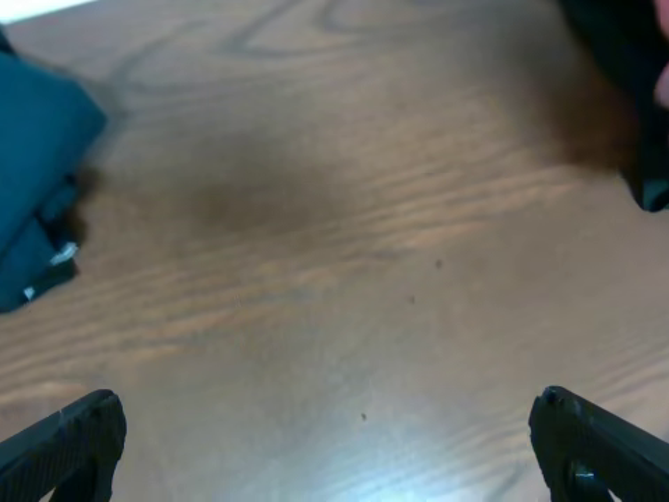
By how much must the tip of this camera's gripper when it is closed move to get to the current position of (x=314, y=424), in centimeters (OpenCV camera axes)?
(-1.3, 9.6, 24.2)

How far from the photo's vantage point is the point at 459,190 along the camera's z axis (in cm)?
40.2

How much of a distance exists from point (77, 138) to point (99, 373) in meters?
0.171

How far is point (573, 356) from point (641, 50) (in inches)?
12.71

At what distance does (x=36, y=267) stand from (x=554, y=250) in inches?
15.79

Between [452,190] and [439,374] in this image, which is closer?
[439,374]

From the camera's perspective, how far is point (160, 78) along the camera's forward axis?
16.31 inches

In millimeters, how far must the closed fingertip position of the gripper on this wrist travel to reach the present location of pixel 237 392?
265

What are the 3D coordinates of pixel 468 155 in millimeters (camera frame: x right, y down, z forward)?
(122, -87, 413)

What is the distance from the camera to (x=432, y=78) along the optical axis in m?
0.435

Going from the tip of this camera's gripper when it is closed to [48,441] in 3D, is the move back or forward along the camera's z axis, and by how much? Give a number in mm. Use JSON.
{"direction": "back", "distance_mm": 25}

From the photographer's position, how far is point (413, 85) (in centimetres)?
43.1

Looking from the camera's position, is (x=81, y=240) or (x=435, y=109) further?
(x=435, y=109)

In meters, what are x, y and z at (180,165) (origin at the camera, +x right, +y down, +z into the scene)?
(-0.134, -0.074, 0.390)

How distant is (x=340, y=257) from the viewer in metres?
0.376

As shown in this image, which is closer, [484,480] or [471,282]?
[484,480]

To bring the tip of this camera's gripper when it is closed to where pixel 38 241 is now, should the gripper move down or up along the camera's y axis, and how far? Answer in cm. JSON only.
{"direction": "up", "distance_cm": 4.0}

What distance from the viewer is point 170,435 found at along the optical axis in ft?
1.075

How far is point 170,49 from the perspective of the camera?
0.424 meters

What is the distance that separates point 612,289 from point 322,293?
24.6 centimetres

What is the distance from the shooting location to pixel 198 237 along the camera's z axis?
1.222 feet

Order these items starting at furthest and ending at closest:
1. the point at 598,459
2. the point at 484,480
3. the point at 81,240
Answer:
1. the point at 81,240
2. the point at 484,480
3. the point at 598,459

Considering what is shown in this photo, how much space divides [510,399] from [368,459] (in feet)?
0.394

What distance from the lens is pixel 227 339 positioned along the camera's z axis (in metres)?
0.350

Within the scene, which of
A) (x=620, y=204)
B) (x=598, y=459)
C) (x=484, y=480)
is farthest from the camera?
(x=620, y=204)

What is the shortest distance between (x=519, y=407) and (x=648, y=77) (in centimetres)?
34.9

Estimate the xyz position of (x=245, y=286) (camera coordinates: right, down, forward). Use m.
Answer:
(-0.071, 0.028, 0.363)
